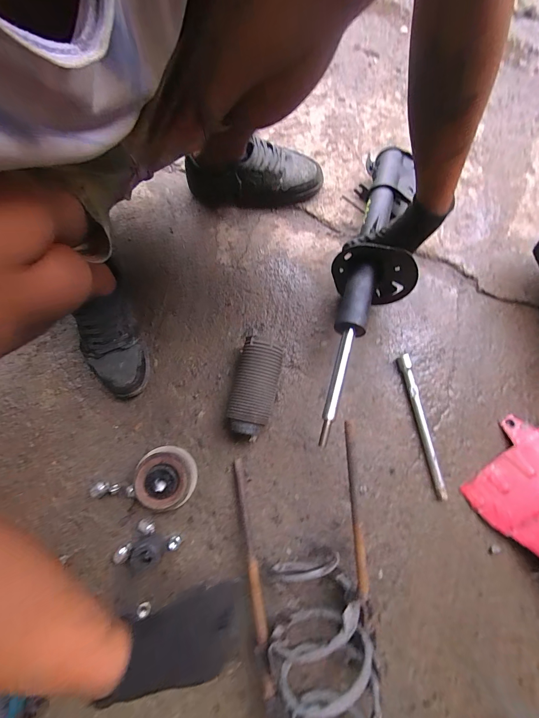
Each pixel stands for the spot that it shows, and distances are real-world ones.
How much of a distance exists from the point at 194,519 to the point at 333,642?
0.259 metres

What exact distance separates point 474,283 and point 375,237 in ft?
0.916

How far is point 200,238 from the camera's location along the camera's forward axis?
59.6 cm

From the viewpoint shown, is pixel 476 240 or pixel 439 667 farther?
pixel 476 240

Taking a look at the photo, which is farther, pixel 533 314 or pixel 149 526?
pixel 533 314

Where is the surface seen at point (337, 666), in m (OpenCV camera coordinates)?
(0.106, 0.477, 0.450)

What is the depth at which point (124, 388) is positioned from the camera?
49.7 cm

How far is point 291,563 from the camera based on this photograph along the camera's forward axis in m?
0.471

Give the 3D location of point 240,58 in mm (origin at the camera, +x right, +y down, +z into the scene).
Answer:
(-28, -288, 278)

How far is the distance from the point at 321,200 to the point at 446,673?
0.856m

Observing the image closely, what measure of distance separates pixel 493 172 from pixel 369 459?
0.681 metres

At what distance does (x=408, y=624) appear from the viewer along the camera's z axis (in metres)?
0.465

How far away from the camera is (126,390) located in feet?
1.632

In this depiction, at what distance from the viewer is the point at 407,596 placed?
472 mm

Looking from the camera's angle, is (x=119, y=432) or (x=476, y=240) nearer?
(x=119, y=432)

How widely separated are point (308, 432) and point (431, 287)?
38.1cm

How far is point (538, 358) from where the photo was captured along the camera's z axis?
1.818 feet

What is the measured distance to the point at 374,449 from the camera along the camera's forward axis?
0.518 meters

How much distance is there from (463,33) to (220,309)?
1.480 ft

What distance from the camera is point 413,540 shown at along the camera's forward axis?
485mm

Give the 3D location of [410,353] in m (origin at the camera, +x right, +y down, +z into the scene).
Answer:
(0.266, -0.011, 0.546)
